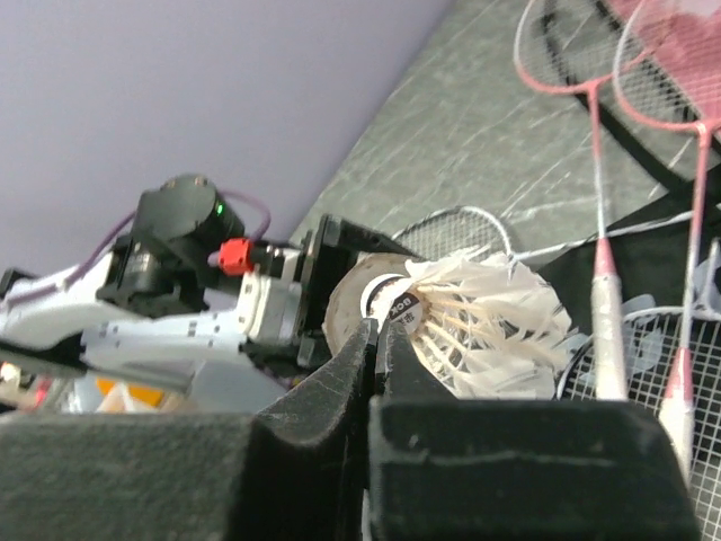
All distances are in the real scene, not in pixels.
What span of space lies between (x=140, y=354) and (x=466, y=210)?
44.2 centimetres

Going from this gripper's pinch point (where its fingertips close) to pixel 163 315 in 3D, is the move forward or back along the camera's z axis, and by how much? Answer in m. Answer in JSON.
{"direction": "forward", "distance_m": 0.303}

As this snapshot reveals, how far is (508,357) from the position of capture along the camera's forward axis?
0.162 m

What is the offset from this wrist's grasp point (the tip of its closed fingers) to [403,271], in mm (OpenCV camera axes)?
(14, -18, 92)

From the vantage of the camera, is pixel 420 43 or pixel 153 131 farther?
pixel 420 43

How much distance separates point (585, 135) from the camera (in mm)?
565

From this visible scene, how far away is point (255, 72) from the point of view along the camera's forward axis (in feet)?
2.455

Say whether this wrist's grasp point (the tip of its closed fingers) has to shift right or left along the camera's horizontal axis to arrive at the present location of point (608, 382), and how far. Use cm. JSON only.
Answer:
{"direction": "right", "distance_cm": 21.0}

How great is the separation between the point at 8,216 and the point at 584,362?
72.8cm

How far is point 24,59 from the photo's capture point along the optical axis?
1.995 ft

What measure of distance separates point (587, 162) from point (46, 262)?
73.5 centimetres

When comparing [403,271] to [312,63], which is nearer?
[403,271]

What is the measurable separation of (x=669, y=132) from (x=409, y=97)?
430mm

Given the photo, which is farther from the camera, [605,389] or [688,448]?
[605,389]

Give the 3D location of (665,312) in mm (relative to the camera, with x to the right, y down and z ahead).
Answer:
(279, 39, 422)

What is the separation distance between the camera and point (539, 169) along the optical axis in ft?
1.942

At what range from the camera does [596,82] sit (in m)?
0.549

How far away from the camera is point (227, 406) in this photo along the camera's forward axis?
826 mm

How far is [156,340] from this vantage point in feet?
1.936

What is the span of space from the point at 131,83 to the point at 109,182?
5.47 inches

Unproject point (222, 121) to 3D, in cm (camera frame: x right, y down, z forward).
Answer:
(-20.6, -22.5, 75.5)

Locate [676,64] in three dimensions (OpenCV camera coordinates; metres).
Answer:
(0.336, -0.218, 0.486)

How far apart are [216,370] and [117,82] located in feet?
1.572

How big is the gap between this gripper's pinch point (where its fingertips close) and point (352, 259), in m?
0.247

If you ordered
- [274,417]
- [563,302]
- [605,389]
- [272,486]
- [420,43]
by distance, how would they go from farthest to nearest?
1. [420,43]
2. [563,302]
3. [605,389]
4. [274,417]
5. [272,486]

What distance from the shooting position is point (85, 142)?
26.68 inches

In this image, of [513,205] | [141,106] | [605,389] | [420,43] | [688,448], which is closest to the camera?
[688,448]
